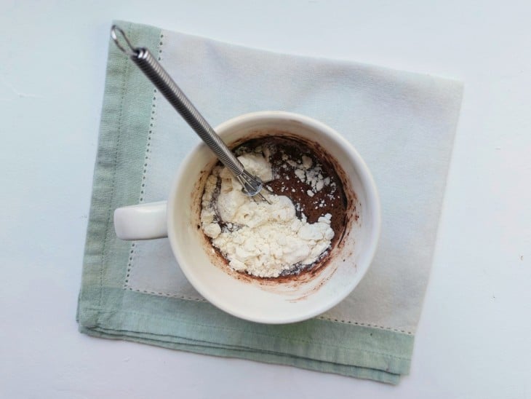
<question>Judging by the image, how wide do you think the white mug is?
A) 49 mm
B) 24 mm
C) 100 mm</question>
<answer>C) 100 mm</answer>
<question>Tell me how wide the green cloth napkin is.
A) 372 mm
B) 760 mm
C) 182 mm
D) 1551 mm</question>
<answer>C) 182 mm</answer>
